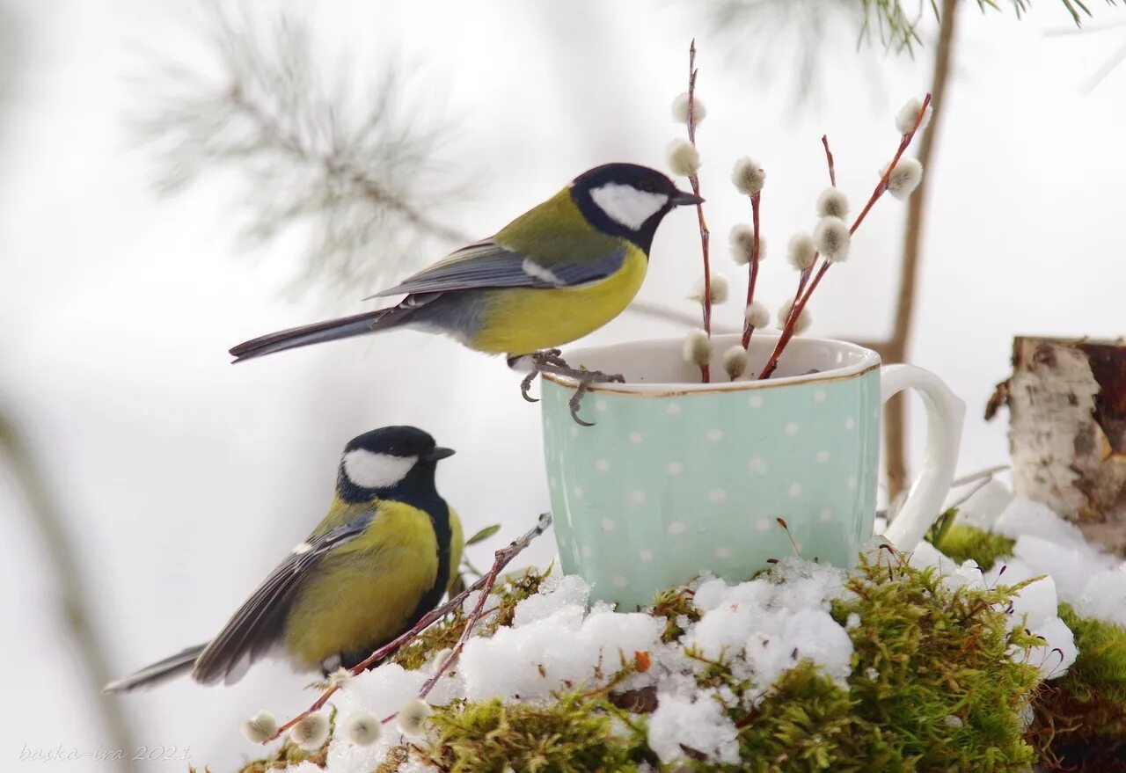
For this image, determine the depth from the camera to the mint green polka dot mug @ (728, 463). 0.412 meters.
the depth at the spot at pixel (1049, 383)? 0.542 meters.
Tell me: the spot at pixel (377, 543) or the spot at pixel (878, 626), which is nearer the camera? The spot at pixel (878, 626).
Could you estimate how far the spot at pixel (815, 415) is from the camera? 0.413 meters.
